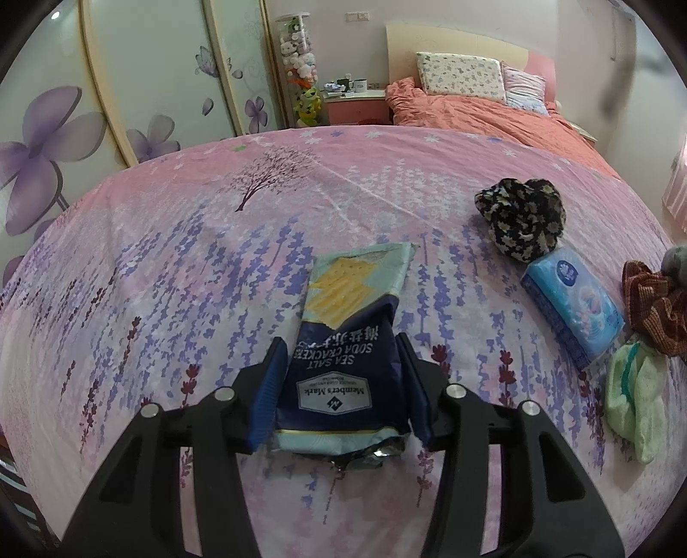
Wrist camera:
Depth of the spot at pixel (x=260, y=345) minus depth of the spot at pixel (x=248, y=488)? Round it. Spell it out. Five centimetres
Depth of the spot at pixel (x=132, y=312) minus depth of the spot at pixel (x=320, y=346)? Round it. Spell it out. Five centimetres
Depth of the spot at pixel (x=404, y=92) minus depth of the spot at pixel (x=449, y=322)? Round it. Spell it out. One hundred seventeen centimetres
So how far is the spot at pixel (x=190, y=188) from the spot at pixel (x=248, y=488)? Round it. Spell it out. Thirty-one centimetres
